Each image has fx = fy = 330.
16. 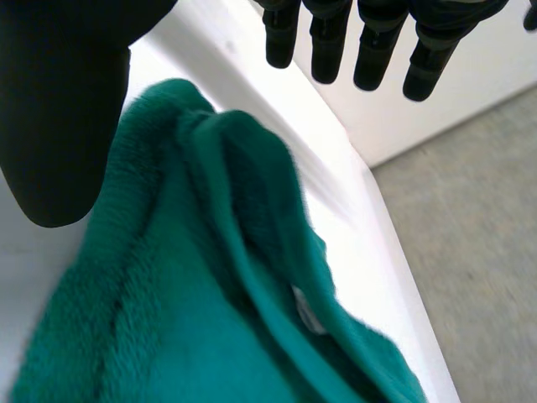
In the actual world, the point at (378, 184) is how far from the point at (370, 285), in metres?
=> 0.520 m
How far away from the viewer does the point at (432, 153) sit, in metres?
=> 0.815 m
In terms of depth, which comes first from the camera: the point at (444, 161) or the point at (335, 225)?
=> The point at (335, 225)
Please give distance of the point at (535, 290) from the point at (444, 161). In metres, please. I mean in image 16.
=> 0.337 m
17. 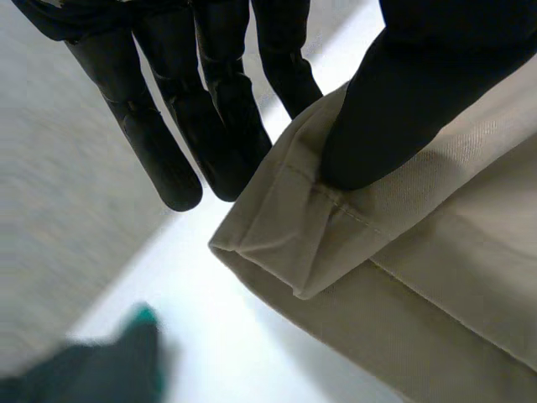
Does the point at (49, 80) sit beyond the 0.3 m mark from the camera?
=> Yes
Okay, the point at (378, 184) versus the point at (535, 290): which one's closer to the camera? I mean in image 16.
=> The point at (535, 290)
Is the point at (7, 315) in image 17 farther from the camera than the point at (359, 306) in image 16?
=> Yes
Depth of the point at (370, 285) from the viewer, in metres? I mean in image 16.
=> 0.396 m
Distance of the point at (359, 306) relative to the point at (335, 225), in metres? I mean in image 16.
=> 0.097 m
